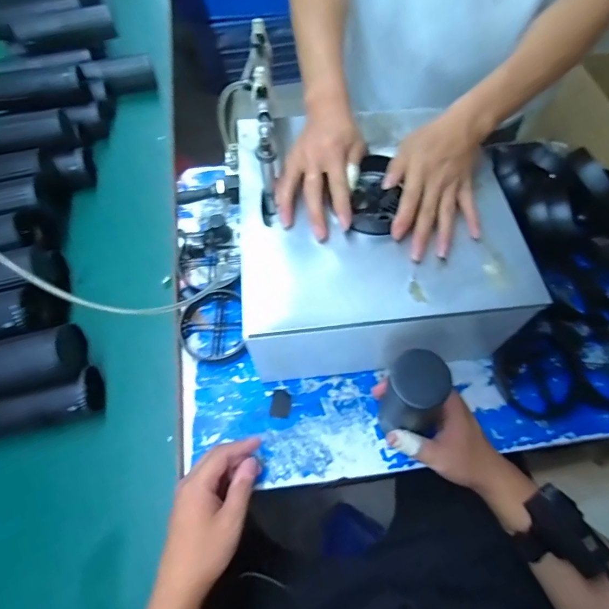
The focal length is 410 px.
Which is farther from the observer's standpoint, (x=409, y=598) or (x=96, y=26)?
(x=96, y=26)

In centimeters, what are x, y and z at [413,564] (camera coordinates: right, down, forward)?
(12.3, 29.0, 47.6)

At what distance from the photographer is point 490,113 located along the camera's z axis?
0.438 meters

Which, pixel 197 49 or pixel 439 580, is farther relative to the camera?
pixel 197 49

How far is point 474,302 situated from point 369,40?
1.359 feet

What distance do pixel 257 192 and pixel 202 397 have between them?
259 millimetres

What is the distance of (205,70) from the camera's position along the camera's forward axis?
1613mm

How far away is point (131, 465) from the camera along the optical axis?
1.622 ft

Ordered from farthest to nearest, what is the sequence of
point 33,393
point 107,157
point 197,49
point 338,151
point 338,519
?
1. point 197,49
2. point 338,519
3. point 107,157
4. point 33,393
5. point 338,151

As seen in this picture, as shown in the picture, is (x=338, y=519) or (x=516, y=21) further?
(x=338, y=519)

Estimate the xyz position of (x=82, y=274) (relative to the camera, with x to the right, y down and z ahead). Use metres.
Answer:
(-0.303, -0.043, 0.571)

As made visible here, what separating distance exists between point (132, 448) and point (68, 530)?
0.101 meters

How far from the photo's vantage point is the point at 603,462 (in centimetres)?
76.1

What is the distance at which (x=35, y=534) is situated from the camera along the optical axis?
0.473 meters

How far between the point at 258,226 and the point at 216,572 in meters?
0.333

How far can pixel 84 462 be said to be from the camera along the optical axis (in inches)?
19.43

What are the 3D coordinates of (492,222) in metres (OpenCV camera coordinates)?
(0.204, -0.090, 0.437)

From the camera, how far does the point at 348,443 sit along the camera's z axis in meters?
0.497

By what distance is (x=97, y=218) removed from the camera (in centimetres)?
63.5

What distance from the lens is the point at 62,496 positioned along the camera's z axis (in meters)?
0.485

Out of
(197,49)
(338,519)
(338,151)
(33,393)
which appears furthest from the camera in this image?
(197,49)

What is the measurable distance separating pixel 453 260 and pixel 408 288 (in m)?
0.062

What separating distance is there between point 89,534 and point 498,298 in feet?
1.649
